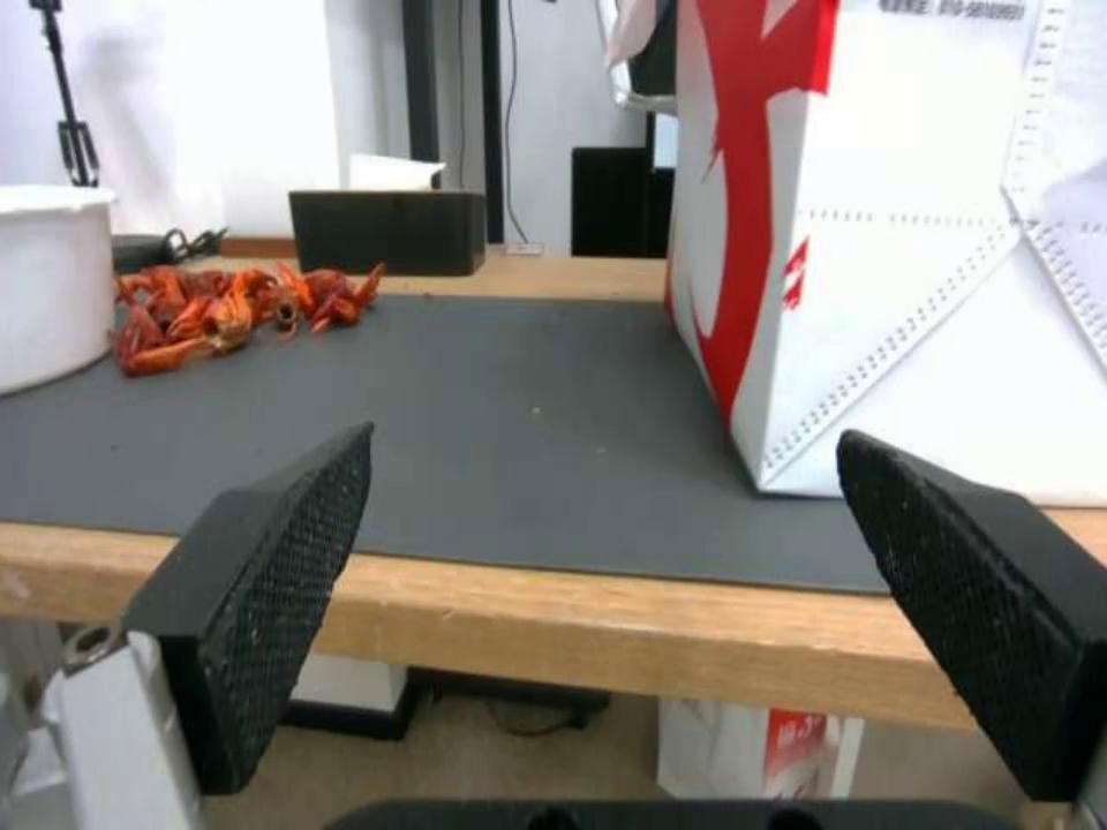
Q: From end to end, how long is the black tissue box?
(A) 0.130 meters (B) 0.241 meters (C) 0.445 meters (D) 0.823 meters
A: B
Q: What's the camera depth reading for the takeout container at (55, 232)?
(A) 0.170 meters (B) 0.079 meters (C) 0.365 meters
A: C
